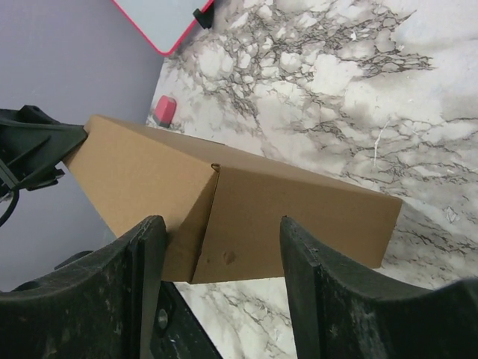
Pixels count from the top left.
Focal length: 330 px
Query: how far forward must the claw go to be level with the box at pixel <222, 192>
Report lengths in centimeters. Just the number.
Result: 1.0
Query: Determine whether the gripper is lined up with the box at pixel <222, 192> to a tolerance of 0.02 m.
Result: yes
